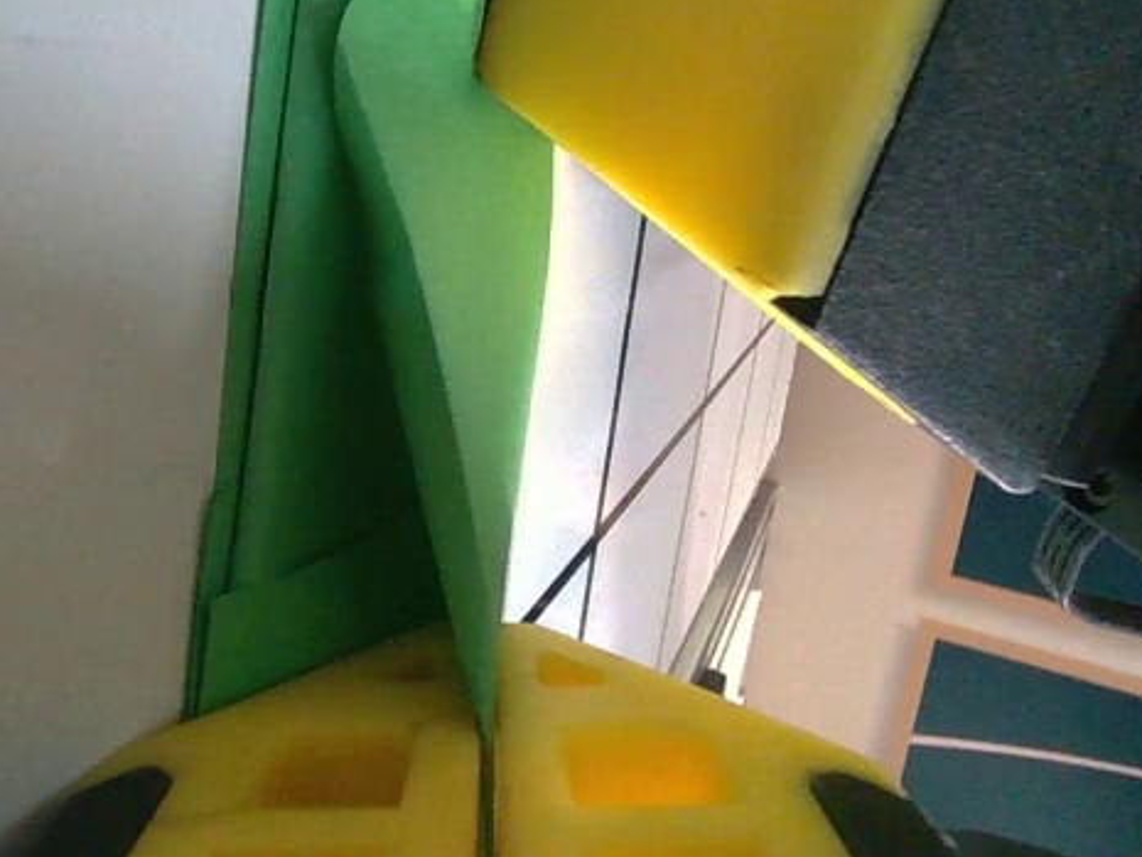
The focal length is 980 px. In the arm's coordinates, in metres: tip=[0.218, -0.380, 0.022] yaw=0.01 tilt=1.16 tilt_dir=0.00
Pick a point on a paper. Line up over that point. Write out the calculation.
Paper: at (426, 212)
Going straight down, the gripper lands at: (361, 628)
Error right in the picture: about 0.008 m
Error up in the picture: about 0.043 m
Picture right, in the arm's axes = (cos(yaw), sin(yaw)) = (cos(0.01), sin(0.01)) = (1.000, 0.010)
Picture up, in the arm's axes = (-sin(yaw), cos(yaw)) = (-0.010, 1.000)
Move = error right * picture right + error up * picture up = 0.008 * (1.000, 0.010) + 0.043 * (-0.010, 1.000) = (0.008, 0.043) m
Goal = tip + move = (0.218, -0.380) + (0.008, 0.043) = (0.226, -0.337) m
Length of the move = sqrt(0.008^2 + 0.043^2) = 0.044 m
Lined up to begin with (within 0.02 m)? 0.044 >= 0.02, so no
